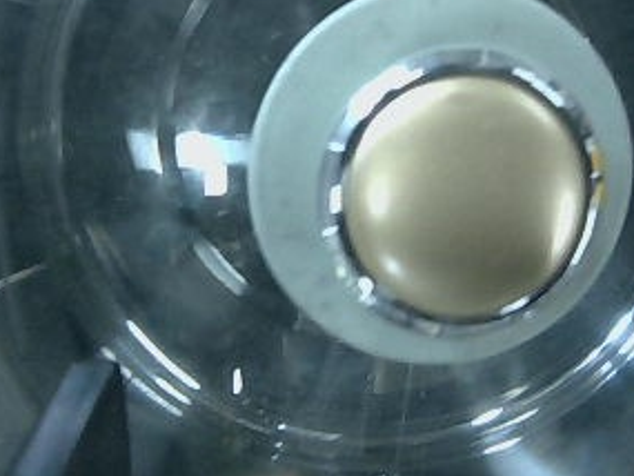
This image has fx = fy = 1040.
quick q: the point at x=577, y=74 under 3 inches from the cam? Answer yes or no.
no

What distance is the point at x=521, y=250 from the camera at, in inches? Just the number.
6.2

Along the viewing direction, how far away is the point at x=599, y=123, in inches? Just the number.
6.3

please estimate depth for the point at x=514, y=76
In inches, please. Just the number.
6.0

How far does the camera sit from the point at x=361, y=341, in inches? Just the number.
6.8

How far does the point at x=323, y=259 lie from the point of view of this shot, in inches? Just the number.
6.7

distance camera the point at x=332, y=227
In inches, please. Just the number.
6.3

